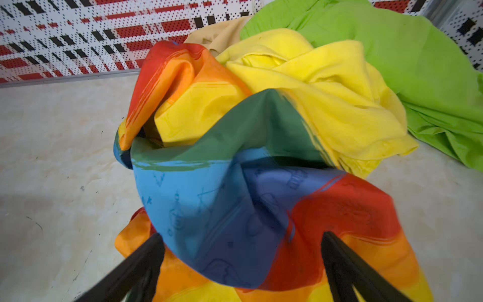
Query: how much to nudge the hand left or right for the tan cloth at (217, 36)
Write numbers in words.
Result: Left two inches
Query: How far in the gripper's pointing direction does the tan cloth lie beyond the fingertips? Write numbers in words.
Result: Sixteen inches
